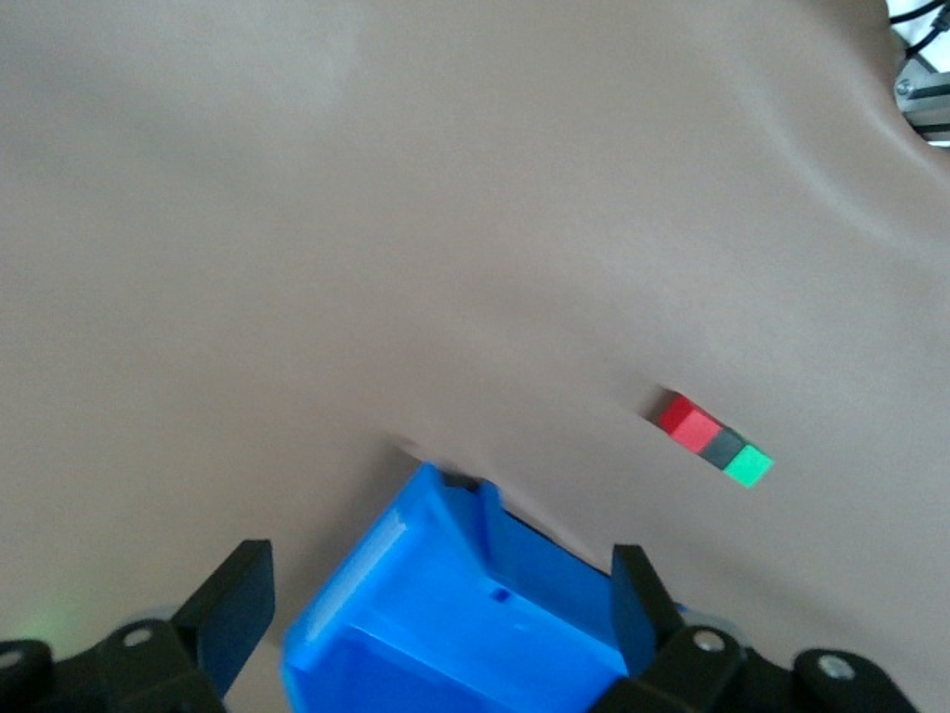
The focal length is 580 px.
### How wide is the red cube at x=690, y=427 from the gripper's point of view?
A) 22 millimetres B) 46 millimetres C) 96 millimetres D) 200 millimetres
B

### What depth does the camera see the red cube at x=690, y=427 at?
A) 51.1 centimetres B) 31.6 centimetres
A

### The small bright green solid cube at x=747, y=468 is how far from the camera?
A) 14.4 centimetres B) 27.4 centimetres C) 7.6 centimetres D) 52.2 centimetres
D

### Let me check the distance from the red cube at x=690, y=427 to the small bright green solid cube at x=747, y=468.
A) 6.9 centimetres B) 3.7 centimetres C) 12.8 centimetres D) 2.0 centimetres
A

